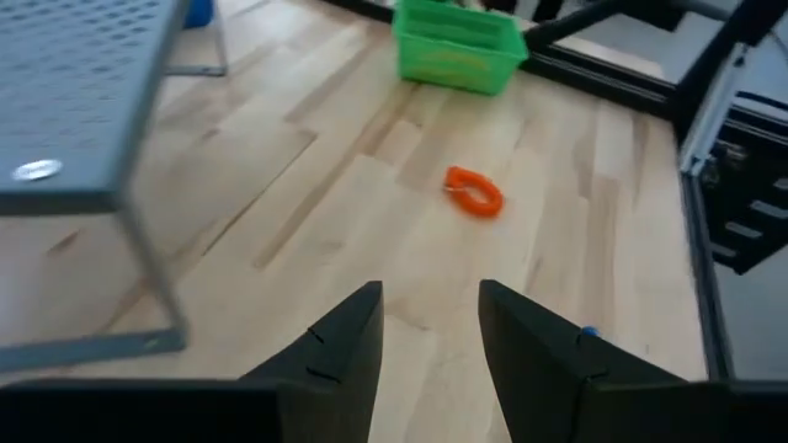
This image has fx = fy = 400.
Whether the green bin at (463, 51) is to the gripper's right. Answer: yes
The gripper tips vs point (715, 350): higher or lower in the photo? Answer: higher
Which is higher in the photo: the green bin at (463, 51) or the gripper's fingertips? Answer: the green bin at (463, 51)
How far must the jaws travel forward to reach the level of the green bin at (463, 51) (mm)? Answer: 379 mm
